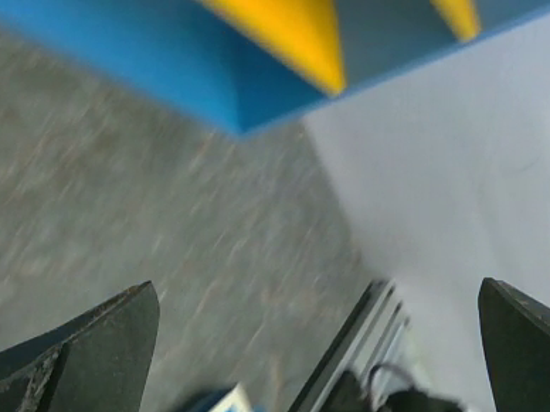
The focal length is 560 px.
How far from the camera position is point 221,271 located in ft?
1.771

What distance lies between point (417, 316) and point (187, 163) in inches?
19.16

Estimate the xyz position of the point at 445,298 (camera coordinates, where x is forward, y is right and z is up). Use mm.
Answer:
(821, 259, -140)

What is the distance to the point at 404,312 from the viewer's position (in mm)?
860

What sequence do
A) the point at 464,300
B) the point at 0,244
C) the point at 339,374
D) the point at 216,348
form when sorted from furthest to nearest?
the point at 464,300 → the point at 339,374 → the point at 216,348 → the point at 0,244

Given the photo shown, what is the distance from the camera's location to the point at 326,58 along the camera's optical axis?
1.709ft

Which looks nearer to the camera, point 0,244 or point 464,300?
point 0,244

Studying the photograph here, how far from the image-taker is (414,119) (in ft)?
2.420

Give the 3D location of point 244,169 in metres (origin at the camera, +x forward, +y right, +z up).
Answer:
(0.617, -0.032, 0.040)

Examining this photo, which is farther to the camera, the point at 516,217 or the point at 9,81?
the point at 516,217

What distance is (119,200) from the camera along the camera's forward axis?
18.22 inches

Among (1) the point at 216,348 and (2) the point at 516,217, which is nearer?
(1) the point at 216,348

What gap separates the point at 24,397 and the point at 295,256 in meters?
0.570

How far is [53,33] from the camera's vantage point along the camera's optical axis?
0.444 metres

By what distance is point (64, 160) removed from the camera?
0.432m

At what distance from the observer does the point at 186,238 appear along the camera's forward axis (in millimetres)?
514

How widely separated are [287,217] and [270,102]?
14.2 centimetres

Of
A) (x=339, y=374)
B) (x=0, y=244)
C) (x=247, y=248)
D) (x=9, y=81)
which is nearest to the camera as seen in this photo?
(x=0, y=244)

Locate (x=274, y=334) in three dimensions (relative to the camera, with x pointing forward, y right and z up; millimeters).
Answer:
(577, 0, -134)

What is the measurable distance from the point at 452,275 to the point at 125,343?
74.0 centimetres

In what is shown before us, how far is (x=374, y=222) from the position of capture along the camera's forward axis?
82.3 cm

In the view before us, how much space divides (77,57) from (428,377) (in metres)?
0.694

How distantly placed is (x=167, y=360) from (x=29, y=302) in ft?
0.410
